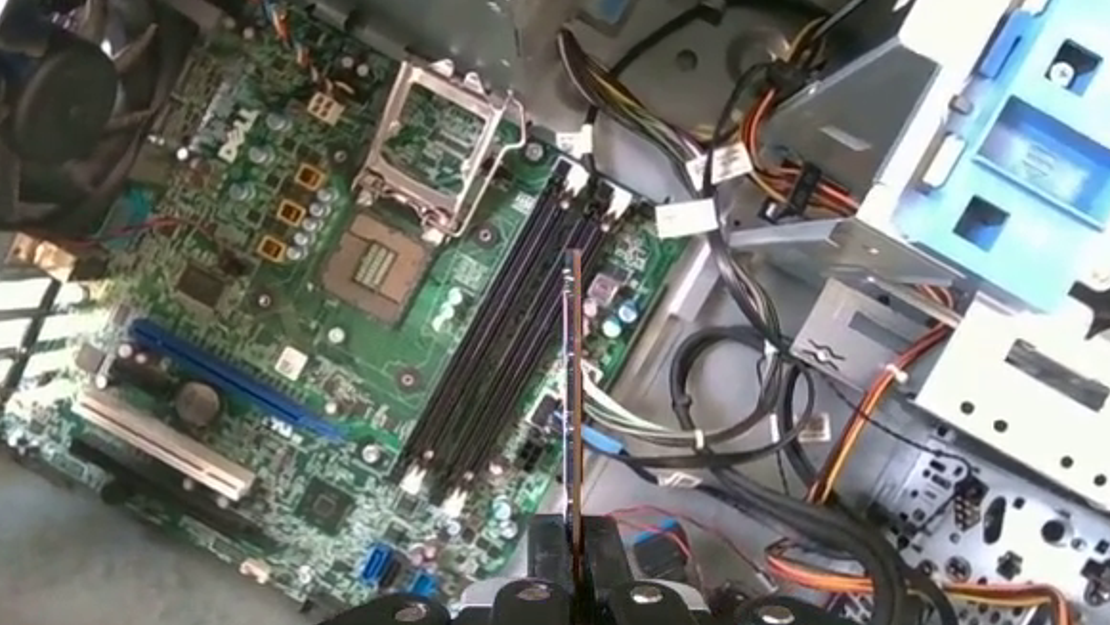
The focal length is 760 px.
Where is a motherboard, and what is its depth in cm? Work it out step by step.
Location: (314, 383)
Endpoints: (222, 558), (473, 83)
Span in pixels = sqrt((473 - 222)^2 + (558 - 83)^2) = 537 px
True span: about 24.7 cm
Distance = focal length * true span / span in pixels = 760 * 24.7 / 537 = 35.0 cm
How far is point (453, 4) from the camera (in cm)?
23.1
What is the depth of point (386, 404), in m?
0.348
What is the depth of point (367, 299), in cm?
34.3
